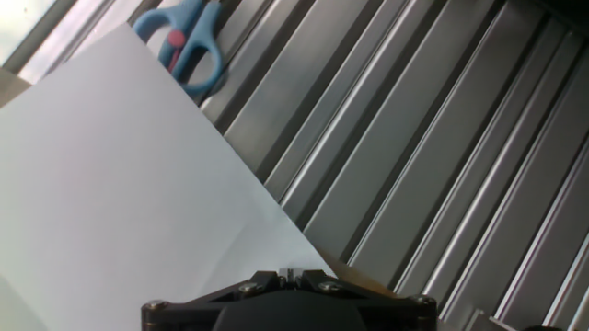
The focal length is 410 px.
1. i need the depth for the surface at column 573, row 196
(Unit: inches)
approximately 12.3 inches
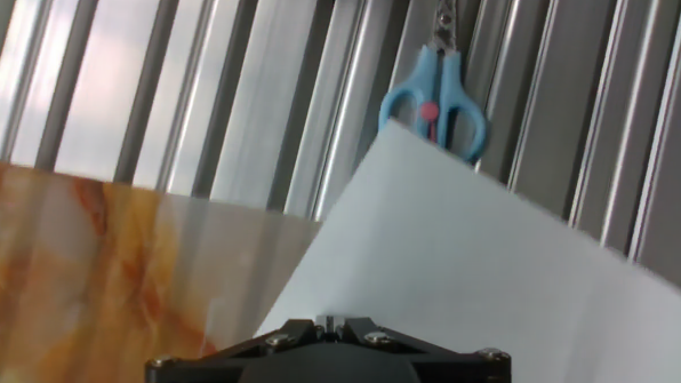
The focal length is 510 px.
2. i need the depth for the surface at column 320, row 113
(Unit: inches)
approximately 11.0 inches
